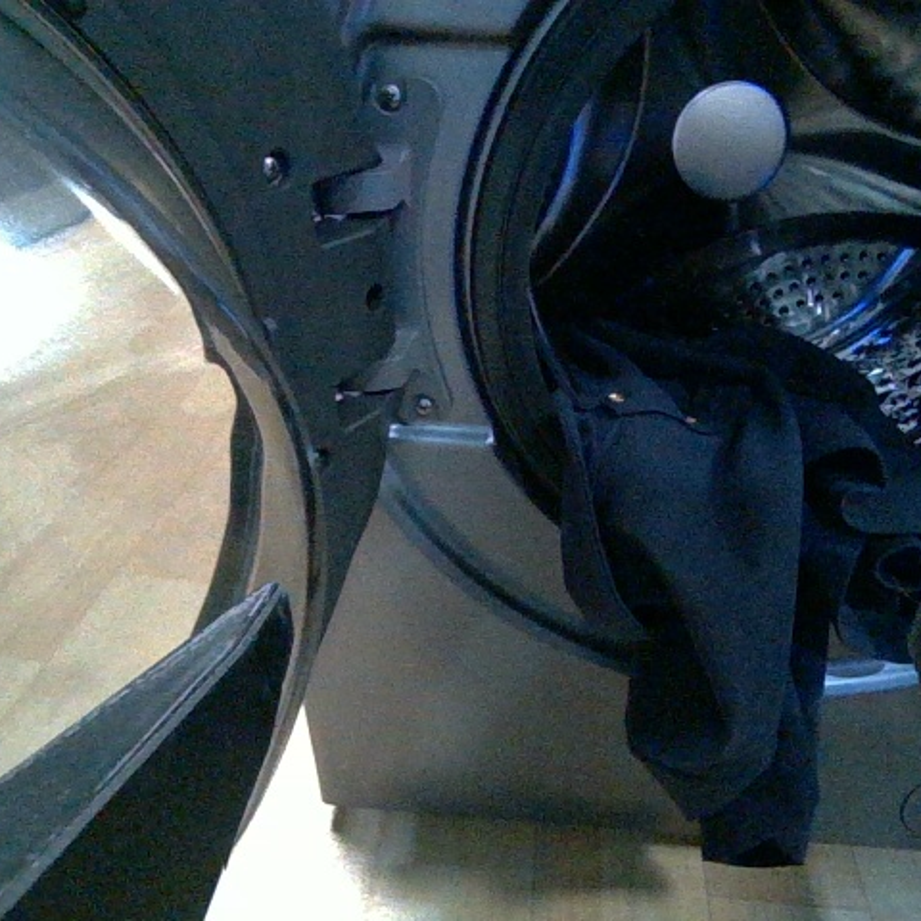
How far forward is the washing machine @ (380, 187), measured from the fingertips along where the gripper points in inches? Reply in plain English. The forward offset of the washing machine @ (380, 187) from the gripper's fingertips along the gripper's pointing direction is 10.1 inches.
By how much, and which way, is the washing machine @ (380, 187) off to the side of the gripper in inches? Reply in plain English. The arm's lateral step to align the jaws with the washing machine @ (380, 187) is 2.7 inches to the left.
